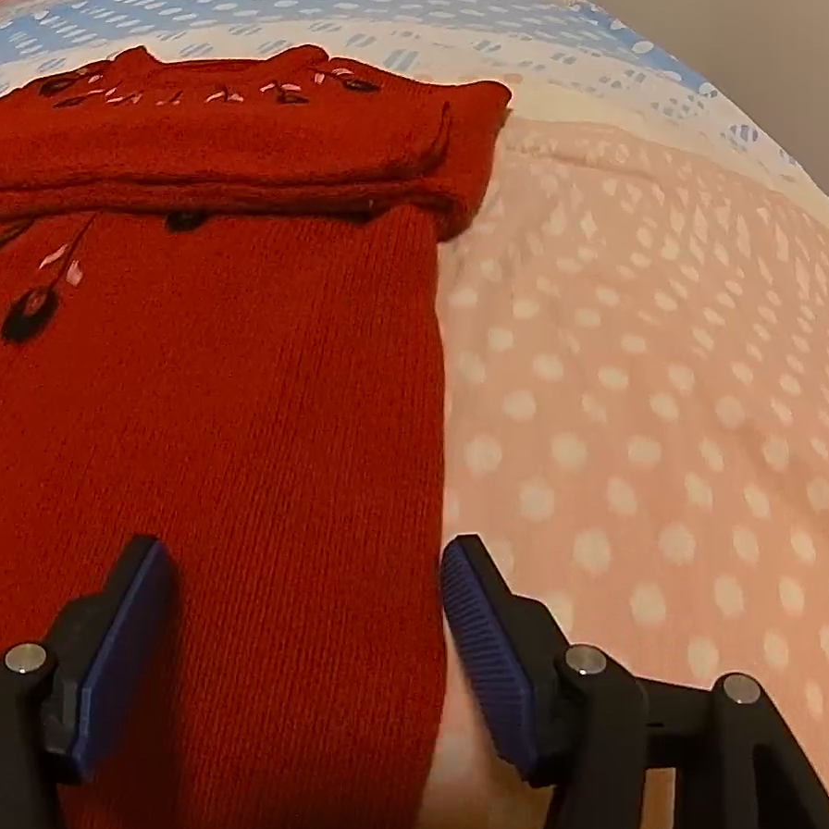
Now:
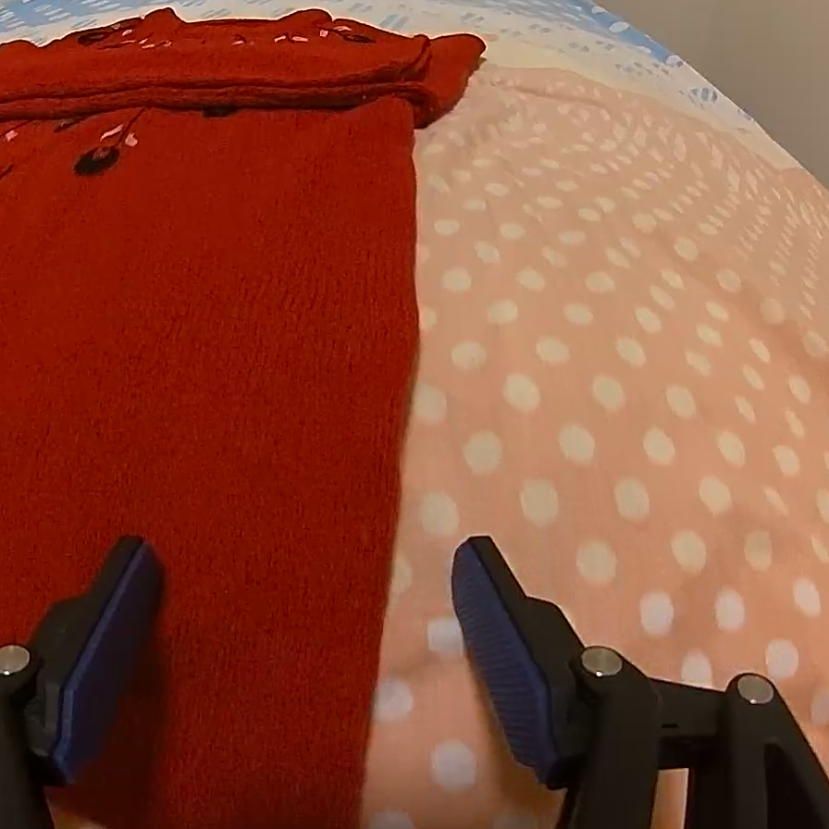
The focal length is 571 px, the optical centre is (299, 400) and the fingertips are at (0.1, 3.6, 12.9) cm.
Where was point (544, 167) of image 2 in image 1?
[601, 306]
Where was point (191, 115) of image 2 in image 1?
[152, 224]
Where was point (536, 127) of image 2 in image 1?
[583, 225]
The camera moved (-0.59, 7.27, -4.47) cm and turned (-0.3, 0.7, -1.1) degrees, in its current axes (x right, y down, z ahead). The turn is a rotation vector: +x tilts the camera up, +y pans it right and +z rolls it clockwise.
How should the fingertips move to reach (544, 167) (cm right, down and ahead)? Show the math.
Match in image 1: (601, 306)
Lens distortion: too large to triangulate
Depth by eye ≈ 22.6 cm
Right of the camera ≈ 11.1 cm
Down from the camera ≈ -10.6 cm
Offset = (right, down, depth) - fingertips = (11.1, -10.6, 22.6) - (0.1, 3.6, 12.9) = (11.0, -14.2, 9.7) cm
Between the fingers? no
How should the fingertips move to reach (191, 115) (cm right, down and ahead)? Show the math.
Match in image 1: (152, 224)
Lens distortion: too large to triangulate
Depth by eye ≈ 26.0 cm
Right of the camera ≈ -5.5 cm
Down from the camera ≈ -14.5 cm
Offset = (right, down, depth) - fingertips = (-5.5, -14.5, 26.0) - (0.1, 3.6, 12.9) = (-5.6, -18.1, 13.1) cm
Between the fingers? no
